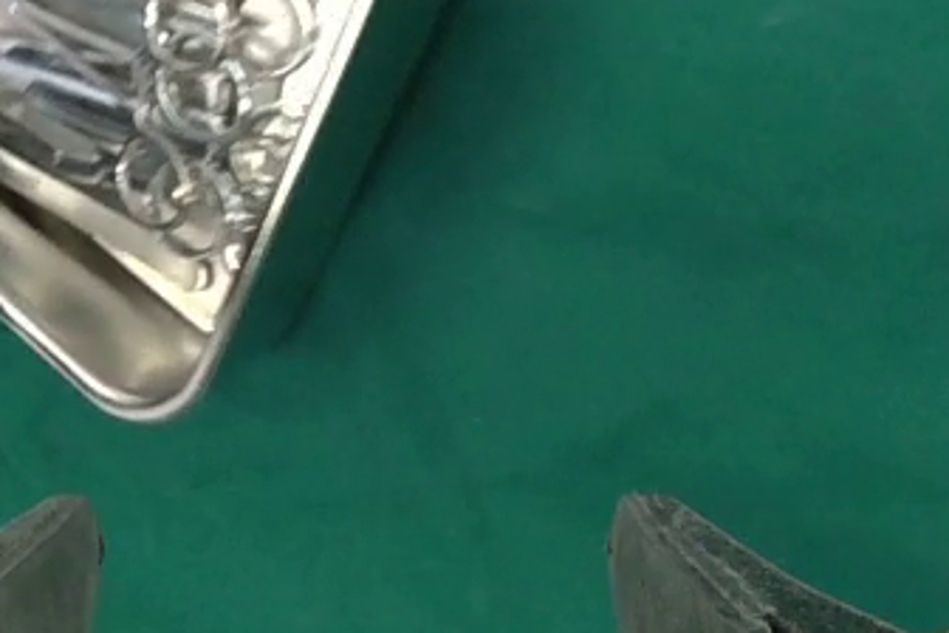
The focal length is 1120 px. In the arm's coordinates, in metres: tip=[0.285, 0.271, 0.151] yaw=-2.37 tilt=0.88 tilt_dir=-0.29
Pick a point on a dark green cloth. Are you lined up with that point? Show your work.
Dark green cloth: pixel (834, 193)
Spot straight below the gripper: (645, 389)
Offset right in the image ≈ 0.040 m
Offset up in the image ≈ 0.044 m
Image right, in the arm's axes = (cos(yaw), sin(yaw)) = (cos(-2.37), sin(-2.37)) = (-0.717, -0.697)
Image up, in the arm's axes = (-sin(yaw), cos(yaw)) = (0.697, -0.717)
Move = offset right × image right + offset up × image up = 0.040 × (-0.717, -0.697) + 0.044 × (0.697, -0.717) = (0.002, -0.059) m
Target = tip + move = (0.285, 0.271) + (0.002, -0.059) = (0.287, 0.212) m
Length of the move = √(0.002² + (-0.059)²) = 0.059 m
Lined up (within 0.02 m)? 0.059 ≥ 0.02, so no
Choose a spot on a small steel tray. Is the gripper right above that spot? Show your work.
Small steel tray: pixel (136, 340)
Spot straight below the gripper: (645, 389)
Offset right in the image ≈ -0.127 m
Offset up in the image ≈ 0.009 m
Image right, in the arm's axes = (cos(yaw), sin(yaw)) = (cos(-2.37), sin(-2.37)) = (-0.717, -0.697)
Image up, in the arm's axes = (-sin(yaw), cos(yaw)) = (0.697, -0.717)
Move = offset right × image right + offset up × image up = -0.127 × (-0.717, -0.697) + 0.009 × (0.697, -0.717) = (0.097, 0.082) m
Target = tip + move = (0.285, 0.271) + (0.097, 0.082) = (0.382, 0.353) m
Length of the move = √(0.097² + 0.082²) = 0.127 m
Lined up (within 0.02 m)? 0.127 ≥ 0.02, so no
